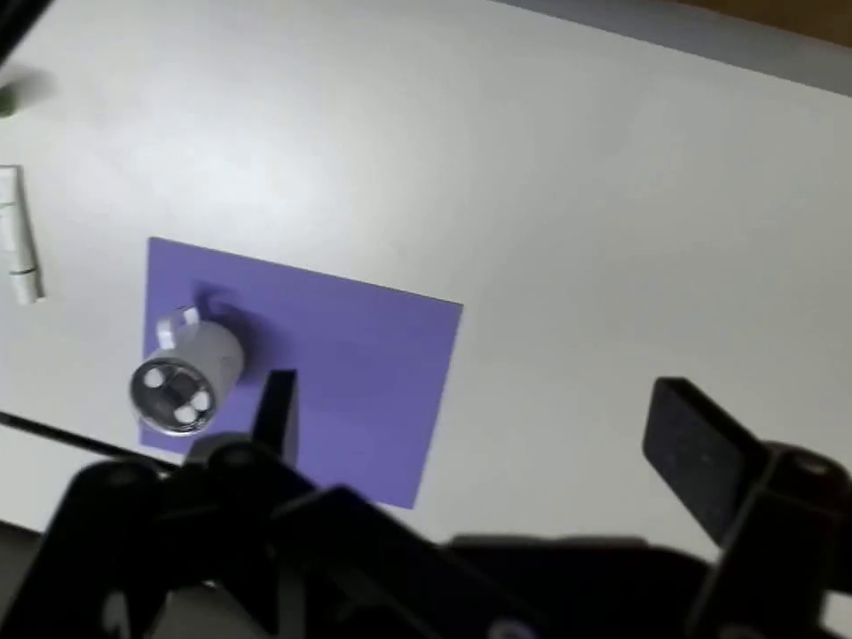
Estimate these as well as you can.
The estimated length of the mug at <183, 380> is 119 millimetres.
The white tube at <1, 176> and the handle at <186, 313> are 228 millimetres apart.
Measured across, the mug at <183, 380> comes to 79 millimetres.
